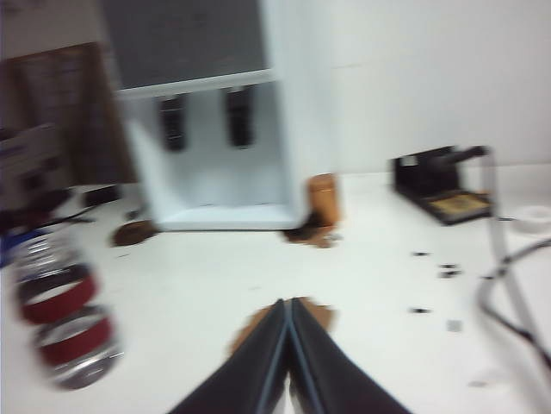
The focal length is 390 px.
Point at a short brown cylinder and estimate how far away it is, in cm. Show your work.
Location: (322, 185)
Edge pixels: (320, 174), (326, 225)
Size in pixels = √((326 - 320)² + (225 - 174)²) = 51 px
Actual size ≈ 7.5 cm
Depth = focal length × actual size / size in pixels = 390 × 7.5 / 51 = 57.4 cm
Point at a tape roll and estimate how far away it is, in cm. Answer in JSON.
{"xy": [532, 219], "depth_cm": 45.6}
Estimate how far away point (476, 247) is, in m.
0.456
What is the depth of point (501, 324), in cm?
34.1
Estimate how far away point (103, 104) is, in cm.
203.5
